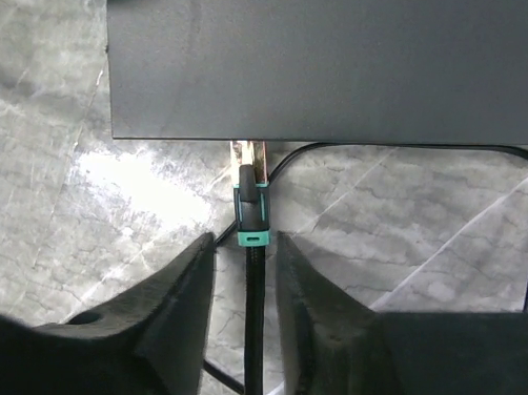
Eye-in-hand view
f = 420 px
If every pixel's x is replaced by image width minus x, does the plug at [251, 207] then sit to the left or right of the black TP-LINK switch at [345, 39]? Answer in JSON. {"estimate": "right"}
To avoid crossing, the arm entering from the image's right edge should take which object, the plug at [251, 207] or the black TP-LINK switch at [345, 39]? Answer in JSON. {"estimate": "the black TP-LINK switch"}
